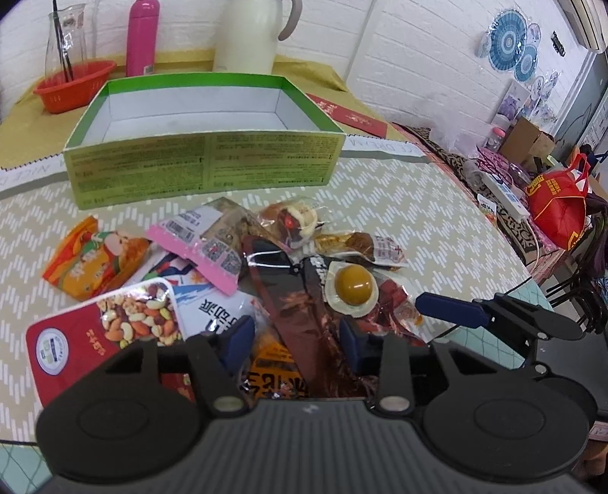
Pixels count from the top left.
Q: Could you tell me how far apart the red nut packet seen at 95,334 and the point at 548,222 really are? In mm, please.
A: It's about 1066 millimeters.
Q: Distance between the point at 491,237 and the cream jug seen at 250,34 please
In mm, please.
A: Approximately 564 millimeters.
Q: Need depth of the sealed brown egg seen at 353,288 from the camera. In mm, please.
A: 182 millimeters or so.
Q: the camera and the point at 518,135 less than 700 millimeters apart? Reply YES or NO.
A: NO
Q: Give the depth of the red nut packet seen at 95,334 relative to the camera. In mm, please.
A: 123 millimeters or so.
Q: Guess how far the open green box seen at 205,167 is from the lens. In mm, please.
A: 240 millimeters or so.
Q: How far does the point at 357,103 lie from the point of view of this shot? In mm, please.
A: It's 613 millimeters away.
Q: does the point at 491,246 sit further than 280 millimeters away from the lens
Reply YES or NO.
A: YES
